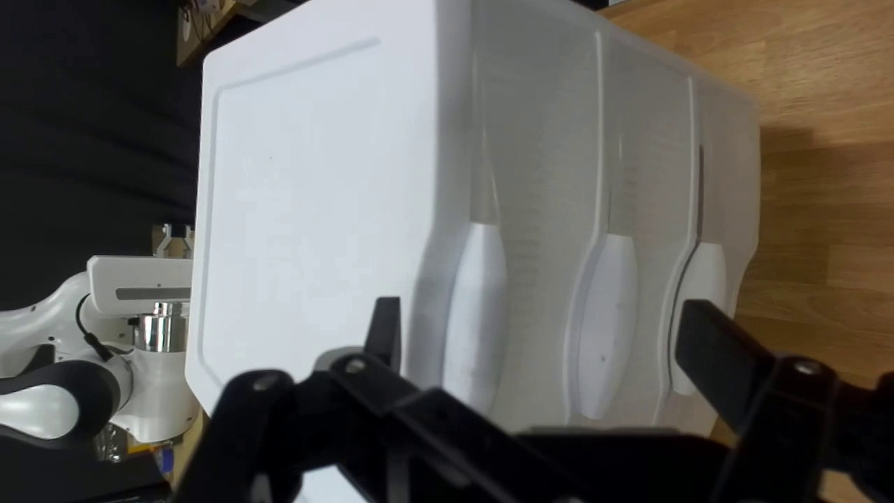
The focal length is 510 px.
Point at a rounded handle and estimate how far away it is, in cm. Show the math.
Pixel: (476, 315)
Endpoints: (449, 315), (505, 321)
Size in the image = sqrt((505 - 449)^2 + (321 - 315)^2) = 56 px
True size ≈ 2.0 cm
Depth = focal length * true size / size in the image = 510 * 2.0 / 56 = 18.2 cm
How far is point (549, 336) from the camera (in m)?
0.214
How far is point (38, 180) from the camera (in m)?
1.516
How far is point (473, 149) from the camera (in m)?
0.184
